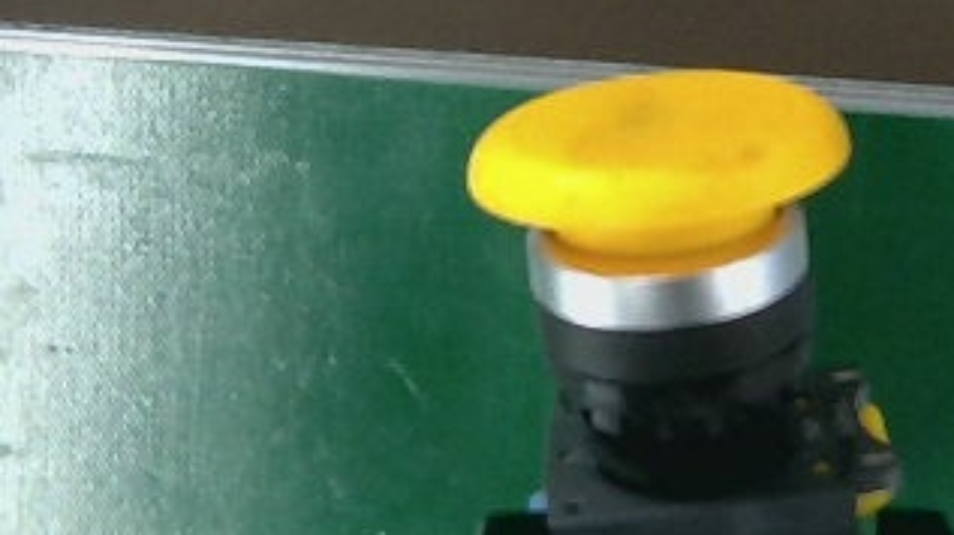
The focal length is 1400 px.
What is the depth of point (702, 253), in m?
0.14
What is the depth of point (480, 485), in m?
0.20
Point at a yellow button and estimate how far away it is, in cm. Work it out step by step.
Pixel: (672, 163)
Opposite edges: (470, 166), (841, 166)
Apparent size = 841 - 470 = 371 px
Actual size ≈ 4.0 cm
Distance from the camera = focal length * actual size / apparent size = 1400 * 4.0 / 371 = 15.1 cm
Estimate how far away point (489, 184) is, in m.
0.15
